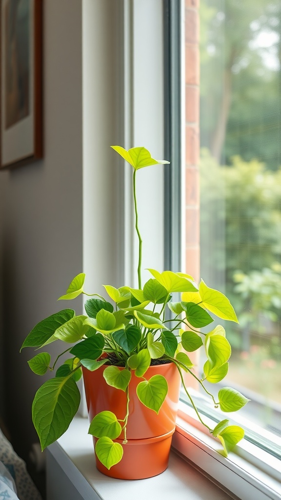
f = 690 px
The nearer to the camera, of the red brick located at (192, 64) and the potted plant located at (134, 363), is the potted plant.
The green leaf located at (56, 408) sits 990 millimetres from the camera.
The width across the terracotta pot located at (139, 422) works out to 169 millimetres.
The span of the potted plant located at (134, 363) from edge to edge is 334 millimetres.
